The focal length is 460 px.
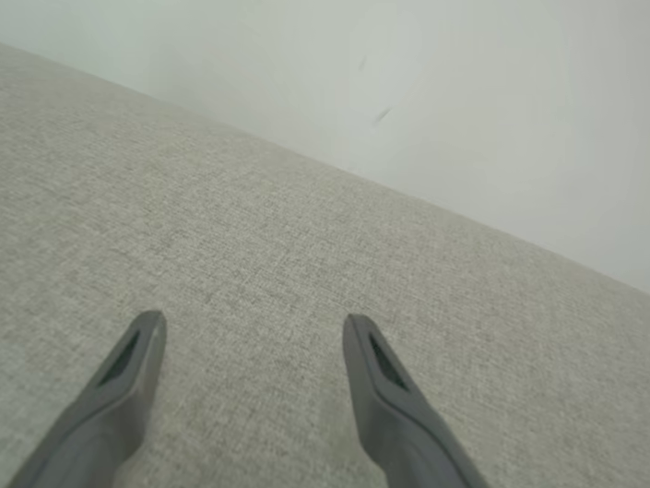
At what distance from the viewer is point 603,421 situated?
155 millimetres

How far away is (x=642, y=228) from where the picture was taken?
438 mm

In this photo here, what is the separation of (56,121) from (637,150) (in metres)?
0.437

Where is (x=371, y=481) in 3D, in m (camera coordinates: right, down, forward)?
(0.011, 0.056, 0.107)

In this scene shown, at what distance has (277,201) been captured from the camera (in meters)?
0.202

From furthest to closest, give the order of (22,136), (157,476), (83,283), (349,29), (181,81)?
(181,81) > (349,29) > (22,136) > (83,283) > (157,476)

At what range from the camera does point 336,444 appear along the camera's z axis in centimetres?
11.1

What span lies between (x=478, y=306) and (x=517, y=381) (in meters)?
0.035

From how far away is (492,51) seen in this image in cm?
40.0

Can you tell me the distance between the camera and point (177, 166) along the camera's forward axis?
0.201m

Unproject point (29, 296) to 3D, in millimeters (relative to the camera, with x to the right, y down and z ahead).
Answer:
(-81, 14, 113)

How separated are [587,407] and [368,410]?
10.9 centimetres

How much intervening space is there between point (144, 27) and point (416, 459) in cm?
51.1

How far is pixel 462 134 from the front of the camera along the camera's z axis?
43.7cm

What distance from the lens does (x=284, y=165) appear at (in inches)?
9.36

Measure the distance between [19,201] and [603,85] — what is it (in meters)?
0.424

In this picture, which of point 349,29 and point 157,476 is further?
point 349,29

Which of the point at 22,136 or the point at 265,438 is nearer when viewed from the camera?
the point at 265,438

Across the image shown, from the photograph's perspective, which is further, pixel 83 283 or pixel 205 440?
pixel 83 283

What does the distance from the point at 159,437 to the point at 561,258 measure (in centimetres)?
23.3

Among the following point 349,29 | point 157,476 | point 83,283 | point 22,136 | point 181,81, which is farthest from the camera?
point 181,81

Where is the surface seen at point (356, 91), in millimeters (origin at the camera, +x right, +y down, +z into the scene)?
(28, -143, 442)

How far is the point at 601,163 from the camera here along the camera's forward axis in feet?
1.382
